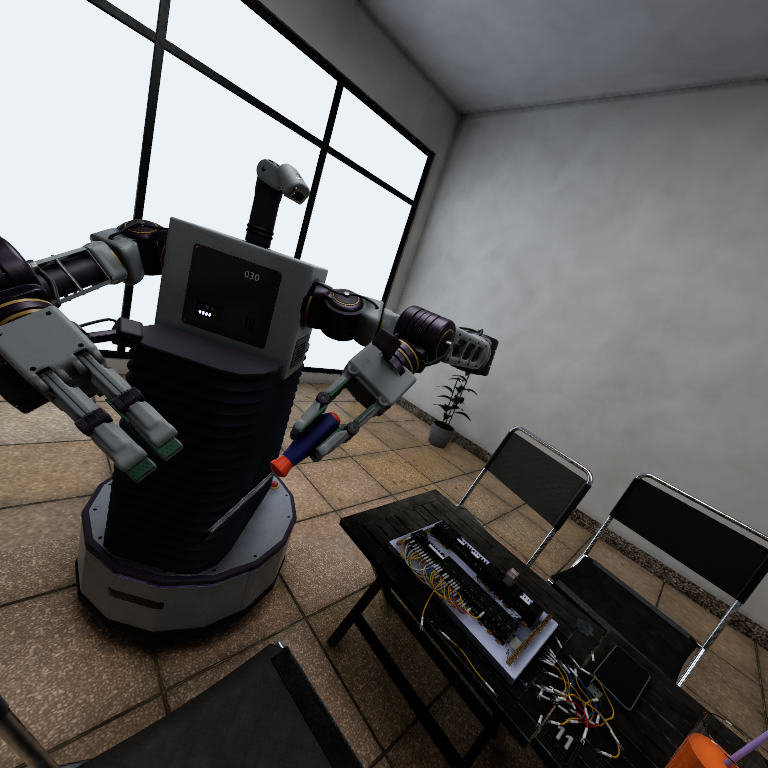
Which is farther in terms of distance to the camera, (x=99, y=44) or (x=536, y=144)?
(x=536, y=144)

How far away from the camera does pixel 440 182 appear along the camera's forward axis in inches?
129.33

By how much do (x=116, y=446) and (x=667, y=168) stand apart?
2.98m

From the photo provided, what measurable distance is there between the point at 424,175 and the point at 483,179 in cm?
55.2

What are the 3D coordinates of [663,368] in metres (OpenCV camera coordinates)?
(1.677, -0.093, 2.083)

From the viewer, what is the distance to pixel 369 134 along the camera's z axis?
2725 millimetres

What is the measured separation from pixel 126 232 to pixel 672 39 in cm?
272.1

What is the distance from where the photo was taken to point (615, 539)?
221.0 cm

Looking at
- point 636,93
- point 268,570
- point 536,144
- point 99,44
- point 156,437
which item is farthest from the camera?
point 536,144

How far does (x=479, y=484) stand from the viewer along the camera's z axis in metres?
2.44

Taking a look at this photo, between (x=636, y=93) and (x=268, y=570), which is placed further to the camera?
(x=636, y=93)

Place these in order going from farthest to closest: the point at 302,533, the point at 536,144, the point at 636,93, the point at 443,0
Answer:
the point at 536,144 > the point at 636,93 > the point at 443,0 > the point at 302,533

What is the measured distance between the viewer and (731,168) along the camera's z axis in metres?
1.91

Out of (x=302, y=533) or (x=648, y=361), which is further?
(x=648, y=361)

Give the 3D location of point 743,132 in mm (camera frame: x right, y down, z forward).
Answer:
(1950, -1364, 1883)

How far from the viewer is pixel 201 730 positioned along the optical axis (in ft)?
1.91

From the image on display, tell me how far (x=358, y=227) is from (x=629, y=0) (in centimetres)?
199.6

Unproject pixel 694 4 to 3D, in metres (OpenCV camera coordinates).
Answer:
(1.430, -1.748, 1.599)

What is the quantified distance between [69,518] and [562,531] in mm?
2476

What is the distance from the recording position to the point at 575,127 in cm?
247.4

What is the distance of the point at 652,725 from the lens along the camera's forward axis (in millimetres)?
680

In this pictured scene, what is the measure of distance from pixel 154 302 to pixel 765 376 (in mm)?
3528

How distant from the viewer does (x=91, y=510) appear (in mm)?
945
